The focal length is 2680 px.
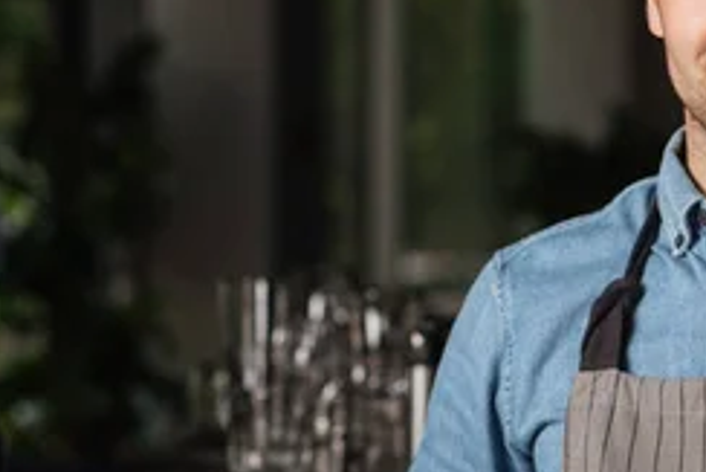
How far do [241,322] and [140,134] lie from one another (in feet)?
18.5

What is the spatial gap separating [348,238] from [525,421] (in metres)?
9.28

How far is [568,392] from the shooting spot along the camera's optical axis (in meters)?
2.07

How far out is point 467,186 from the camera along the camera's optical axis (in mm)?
12655

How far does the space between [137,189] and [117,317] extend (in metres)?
0.52

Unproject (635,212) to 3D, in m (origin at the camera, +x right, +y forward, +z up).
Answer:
(0.22, 2.13, 0.02)

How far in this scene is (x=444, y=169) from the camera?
41.0ft

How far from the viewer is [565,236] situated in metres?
2.15

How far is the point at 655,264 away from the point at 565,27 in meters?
10.4

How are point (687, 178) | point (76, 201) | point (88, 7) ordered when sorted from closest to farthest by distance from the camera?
point (687, 178)
point (76, 201)
point (88, 7)

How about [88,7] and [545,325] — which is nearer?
[545,325]

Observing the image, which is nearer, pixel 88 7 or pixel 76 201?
pixel 76 201

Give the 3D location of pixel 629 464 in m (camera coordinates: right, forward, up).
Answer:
(0.21, 2.00, -0.17)

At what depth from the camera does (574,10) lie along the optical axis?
40.6ft

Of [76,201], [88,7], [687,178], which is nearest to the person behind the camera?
[687,178]

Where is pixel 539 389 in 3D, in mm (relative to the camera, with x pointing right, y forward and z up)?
(146, 2093, -120)

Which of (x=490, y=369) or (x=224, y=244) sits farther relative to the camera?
(x=224, y=244)

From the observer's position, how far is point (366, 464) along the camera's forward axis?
3356 mm

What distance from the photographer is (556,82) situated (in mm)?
12430

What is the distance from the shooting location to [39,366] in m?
8.50

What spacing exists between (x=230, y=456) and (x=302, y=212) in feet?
22.1

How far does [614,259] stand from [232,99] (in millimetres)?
7951

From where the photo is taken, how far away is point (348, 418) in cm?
333
